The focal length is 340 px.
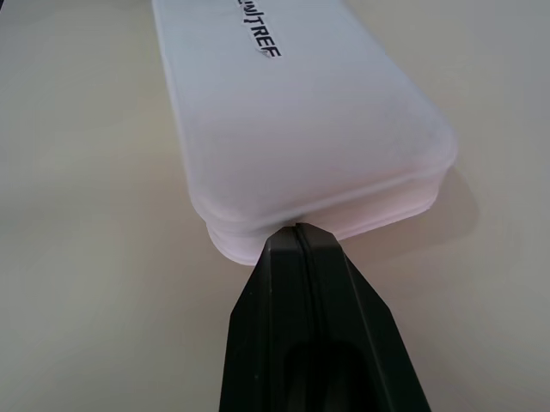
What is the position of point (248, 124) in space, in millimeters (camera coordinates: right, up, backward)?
(-6, 24, -101)

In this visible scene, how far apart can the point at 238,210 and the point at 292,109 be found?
0.123ft

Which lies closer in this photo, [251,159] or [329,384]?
[329,384]

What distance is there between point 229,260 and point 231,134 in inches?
1.51

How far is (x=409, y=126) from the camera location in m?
0.099

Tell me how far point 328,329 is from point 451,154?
6.9cm

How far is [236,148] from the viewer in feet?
0.317

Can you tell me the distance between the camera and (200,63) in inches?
4.63

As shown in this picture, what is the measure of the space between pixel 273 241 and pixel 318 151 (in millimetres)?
31

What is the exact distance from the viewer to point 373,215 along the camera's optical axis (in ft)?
0.343

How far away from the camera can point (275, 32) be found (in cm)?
12.7

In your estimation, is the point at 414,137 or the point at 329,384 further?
the point at 414,137

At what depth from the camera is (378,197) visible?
0.096 metres

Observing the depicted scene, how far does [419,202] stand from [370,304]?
0.056m

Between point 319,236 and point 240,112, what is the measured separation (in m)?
0.049

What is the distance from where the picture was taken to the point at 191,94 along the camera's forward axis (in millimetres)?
110

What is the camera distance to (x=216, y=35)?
0.127 metres

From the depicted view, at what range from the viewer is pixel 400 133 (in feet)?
0.318

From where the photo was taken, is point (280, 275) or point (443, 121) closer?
point (280, 275)

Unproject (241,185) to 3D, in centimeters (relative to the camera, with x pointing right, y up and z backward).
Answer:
(-0.8, 0.5, -9.0)

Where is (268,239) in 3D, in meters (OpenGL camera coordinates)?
(0.000, -0.008, -0.077)
